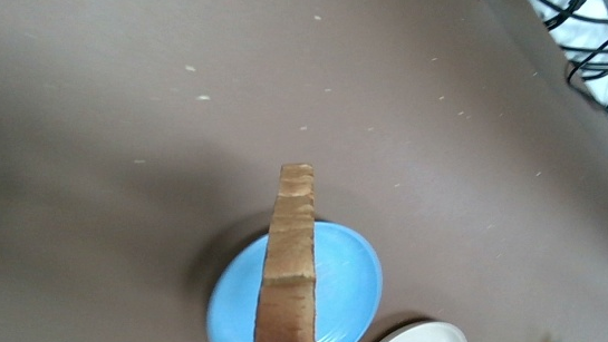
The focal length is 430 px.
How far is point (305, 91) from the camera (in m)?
0.403
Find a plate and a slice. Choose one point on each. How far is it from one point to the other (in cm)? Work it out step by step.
Plate: pixel (344, 285), depth ≈ 50.3 cm
Slice: pixel (289, 290), depth ≈ 13.2 cm
Gap across the image ≈ 6.0 cm
Depth gap = 50.3 − 13.2 = 37.1 cm
Total distance = √(gap across the image² + depth gap²) = √(6.0² + 37.1²) = 37.6 cm
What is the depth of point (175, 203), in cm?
39.4
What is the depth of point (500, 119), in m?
0.516
